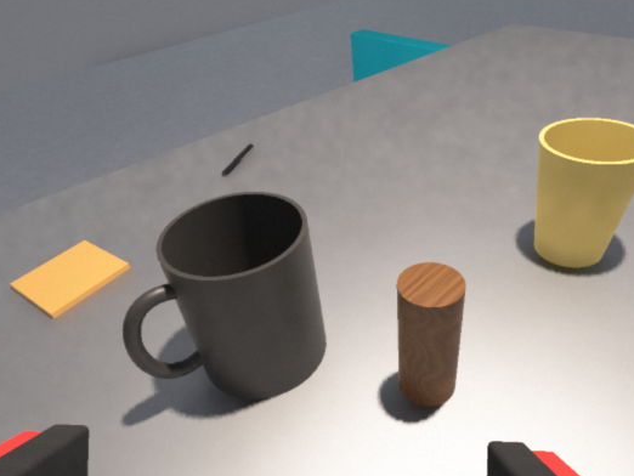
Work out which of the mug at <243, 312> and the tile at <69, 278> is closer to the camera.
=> the mug
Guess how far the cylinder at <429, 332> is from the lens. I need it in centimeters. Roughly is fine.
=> ~25 centimeters
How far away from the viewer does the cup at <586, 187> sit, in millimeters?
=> ~321 millimeters
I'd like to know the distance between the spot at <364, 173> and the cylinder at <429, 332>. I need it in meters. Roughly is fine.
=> ~0.31 meters
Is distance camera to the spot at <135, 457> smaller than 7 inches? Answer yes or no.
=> no
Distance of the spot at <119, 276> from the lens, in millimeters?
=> ~433 millimeters
